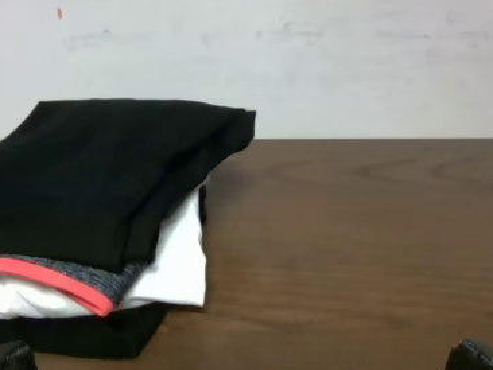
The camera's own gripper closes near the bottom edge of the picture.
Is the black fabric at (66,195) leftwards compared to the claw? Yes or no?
Yes.
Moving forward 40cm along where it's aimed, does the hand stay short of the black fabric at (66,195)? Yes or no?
No.
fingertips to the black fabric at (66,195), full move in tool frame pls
12.0cm to the left, 4.9cm down, 19.7cm forward.
